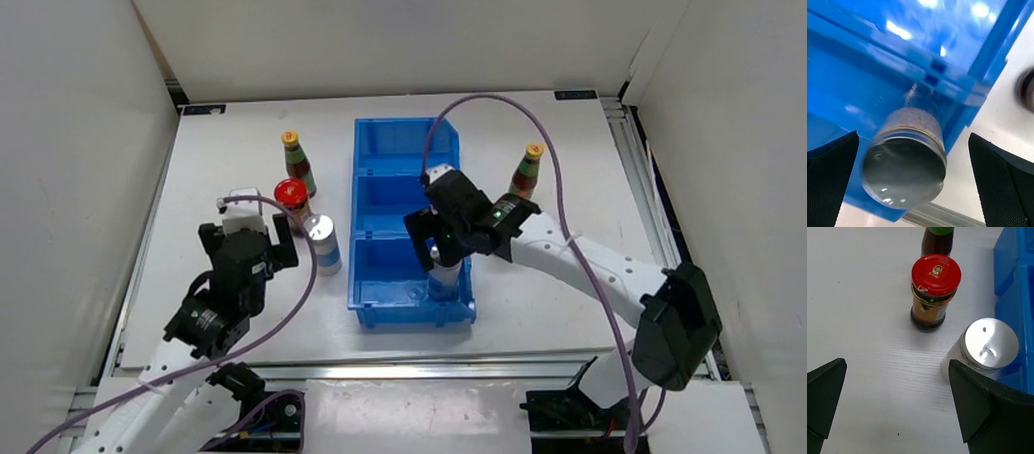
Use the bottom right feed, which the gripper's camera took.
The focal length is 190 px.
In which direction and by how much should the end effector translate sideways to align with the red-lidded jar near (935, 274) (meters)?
Right 0.047 m
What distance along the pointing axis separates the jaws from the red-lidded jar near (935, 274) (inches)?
5.4 in
